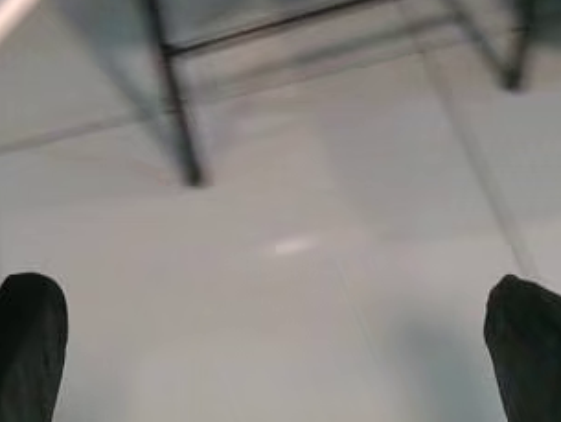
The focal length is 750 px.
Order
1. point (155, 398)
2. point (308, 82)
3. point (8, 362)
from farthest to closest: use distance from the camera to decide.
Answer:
point (308, 82), point (155, 398), point (8, 362)

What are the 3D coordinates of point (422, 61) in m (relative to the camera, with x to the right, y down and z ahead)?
(0.169, -0.179, 0.925)

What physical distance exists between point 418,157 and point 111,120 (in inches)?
14.38

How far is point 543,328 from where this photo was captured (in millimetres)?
94

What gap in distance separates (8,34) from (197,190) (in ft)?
1.166

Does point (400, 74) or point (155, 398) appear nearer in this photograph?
point (155, 398)

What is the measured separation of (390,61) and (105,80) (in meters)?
0.352

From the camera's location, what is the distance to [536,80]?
2.990ft

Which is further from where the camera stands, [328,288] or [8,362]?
[328,288]

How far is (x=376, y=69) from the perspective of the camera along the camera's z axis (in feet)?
3.028

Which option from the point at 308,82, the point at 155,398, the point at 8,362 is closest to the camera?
the point at 8,362

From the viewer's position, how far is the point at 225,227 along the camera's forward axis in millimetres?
837

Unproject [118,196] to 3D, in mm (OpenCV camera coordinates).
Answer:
(-187, -16, 854)

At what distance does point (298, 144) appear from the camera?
880 millimetres

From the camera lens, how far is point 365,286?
80.7cm

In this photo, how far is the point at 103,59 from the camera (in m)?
0.942

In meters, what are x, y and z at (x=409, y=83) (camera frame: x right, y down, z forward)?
(0.152, -0.151, 0.912)

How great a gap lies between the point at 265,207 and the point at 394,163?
0.155 m

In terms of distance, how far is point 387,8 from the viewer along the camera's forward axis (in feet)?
3.155

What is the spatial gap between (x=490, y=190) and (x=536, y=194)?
49mm

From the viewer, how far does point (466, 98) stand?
2.958ft

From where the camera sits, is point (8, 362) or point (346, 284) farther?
point (346, 284)

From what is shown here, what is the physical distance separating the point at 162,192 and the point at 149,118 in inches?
4.03
